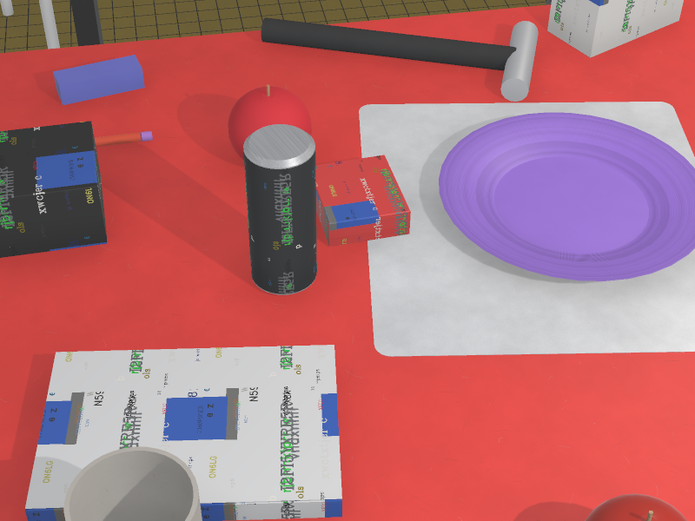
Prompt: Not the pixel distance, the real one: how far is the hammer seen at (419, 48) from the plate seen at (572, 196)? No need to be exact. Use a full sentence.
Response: The actual distance between the hammer seen at (419, 48) and the plate seen at (572, 196) is close to 25 centimetres.

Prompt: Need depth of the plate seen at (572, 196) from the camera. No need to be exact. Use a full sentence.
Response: Measured from the camera, the plate seen at (572, 196) is 101 centimetres away.

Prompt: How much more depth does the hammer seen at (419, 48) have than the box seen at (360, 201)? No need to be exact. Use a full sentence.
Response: Relative to the box seen at (360, 201), the hammer seen at (419, 48) is further back by 19 centimetres.

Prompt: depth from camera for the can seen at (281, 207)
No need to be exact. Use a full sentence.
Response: Looking through the camera, the can seen at (281, 207) is about 86 centimetres away.

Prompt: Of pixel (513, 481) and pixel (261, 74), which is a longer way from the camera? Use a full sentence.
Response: Of pixel (513, 481) and pixel (261, 74), the more distant from the viewpoint is pixel (261, 74).

